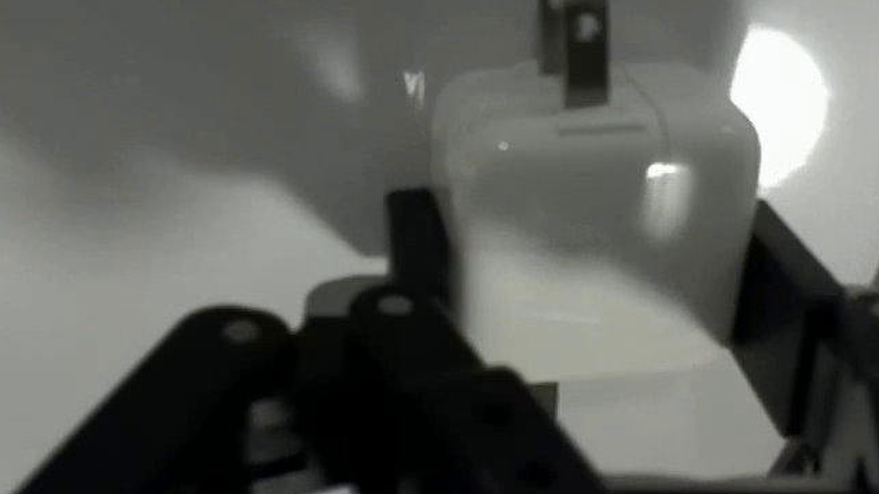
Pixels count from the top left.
- the white plug block broader than 6.5 centimetres
(1) Yes (2) No
- (2) No
- distance camera the white plug block
(1) 15.0 centimetres (2) 62.9 centimetres (3) 30.7 centimetres (4) 7.3 centimetres
- (1) 15.0 centimetres
